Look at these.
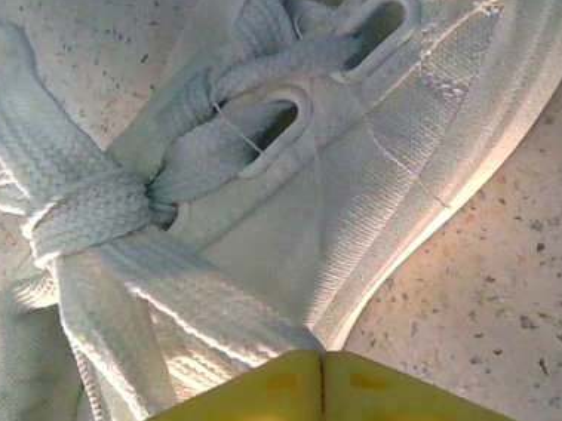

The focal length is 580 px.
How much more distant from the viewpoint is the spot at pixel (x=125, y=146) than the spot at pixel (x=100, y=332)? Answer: 0.021 metres
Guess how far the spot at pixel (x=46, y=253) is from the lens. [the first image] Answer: 0.116 metres
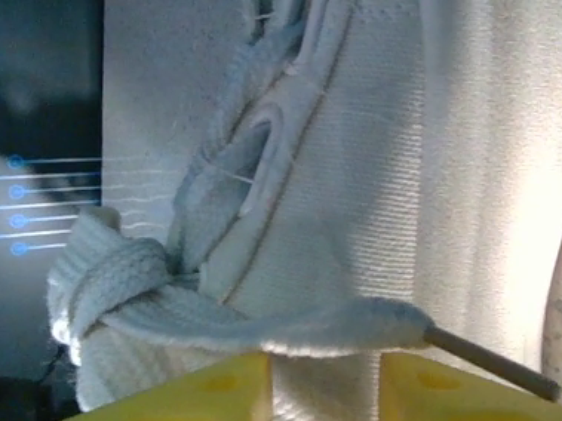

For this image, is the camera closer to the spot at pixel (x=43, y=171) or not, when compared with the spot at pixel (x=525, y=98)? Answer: no
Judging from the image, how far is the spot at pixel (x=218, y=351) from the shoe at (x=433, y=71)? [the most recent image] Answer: 0.061 metres
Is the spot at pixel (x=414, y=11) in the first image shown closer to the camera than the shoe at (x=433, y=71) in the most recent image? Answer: no
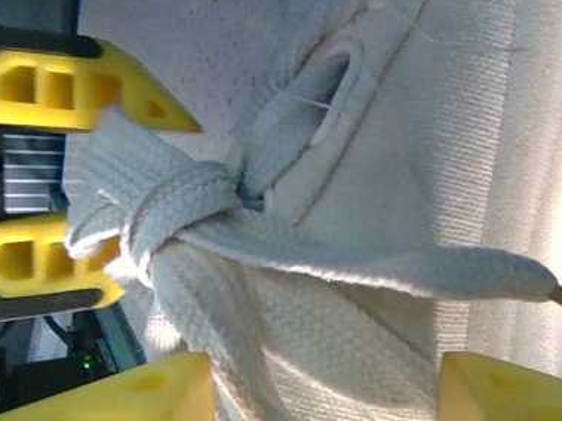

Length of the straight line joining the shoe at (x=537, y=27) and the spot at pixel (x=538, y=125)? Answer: 0.018 metres
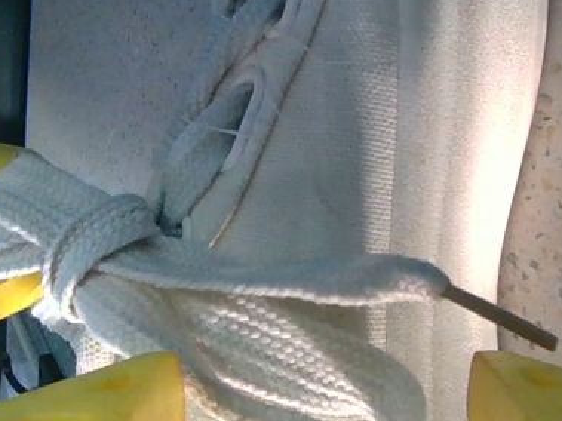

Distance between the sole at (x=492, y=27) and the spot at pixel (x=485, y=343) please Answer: 0.072 metres
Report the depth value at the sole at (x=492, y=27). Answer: 0.113 metres
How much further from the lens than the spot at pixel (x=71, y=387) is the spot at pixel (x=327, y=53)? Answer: 0.030 metres
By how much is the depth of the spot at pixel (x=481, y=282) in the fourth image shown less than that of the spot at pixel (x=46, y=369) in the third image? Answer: 0.326 metres
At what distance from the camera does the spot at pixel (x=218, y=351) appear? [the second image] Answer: 0.104 metres
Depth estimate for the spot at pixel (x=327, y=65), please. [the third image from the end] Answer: 0.105 metres
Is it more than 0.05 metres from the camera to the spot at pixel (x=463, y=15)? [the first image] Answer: yes
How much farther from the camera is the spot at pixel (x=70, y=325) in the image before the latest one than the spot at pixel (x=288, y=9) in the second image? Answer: 0.433 metres
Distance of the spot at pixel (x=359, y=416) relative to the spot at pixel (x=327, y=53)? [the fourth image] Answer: 0.070 metres
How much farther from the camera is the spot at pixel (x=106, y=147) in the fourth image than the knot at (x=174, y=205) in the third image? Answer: 0.285 metres
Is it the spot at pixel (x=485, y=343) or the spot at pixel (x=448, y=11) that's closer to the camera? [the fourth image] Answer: the spot at pixel (x=448, y=11)
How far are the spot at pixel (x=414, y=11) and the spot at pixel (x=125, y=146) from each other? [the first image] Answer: 0.071 metres
